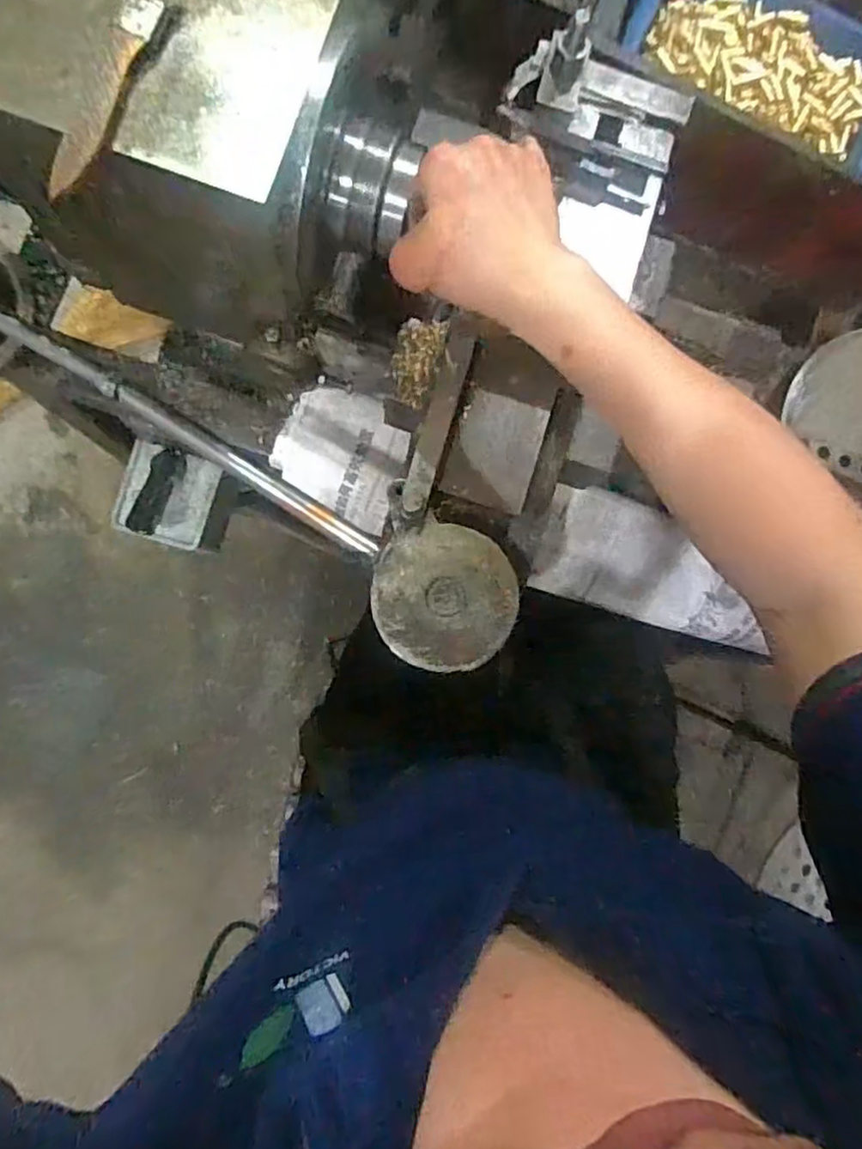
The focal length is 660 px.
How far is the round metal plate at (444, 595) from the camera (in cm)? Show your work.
Edges: (444, 523), (444, 674)
Actual size ≈ 10.4 cm
Apparent size = 674 − 523 = 151 px
Depth = focal length × actual size ÷ apparent size = 660 × 10.4 ÷ 151 = 45.5 cm
